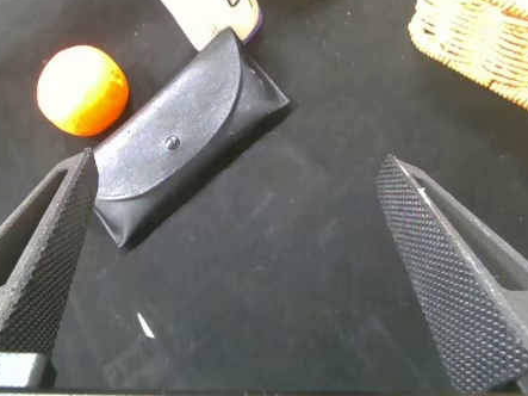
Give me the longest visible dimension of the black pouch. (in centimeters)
approx. 15.7 cm
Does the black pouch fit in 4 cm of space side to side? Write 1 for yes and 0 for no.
0
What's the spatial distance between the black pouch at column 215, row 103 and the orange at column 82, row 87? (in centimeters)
approx. 11.5 cm
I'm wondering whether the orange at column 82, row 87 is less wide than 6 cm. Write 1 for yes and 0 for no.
0
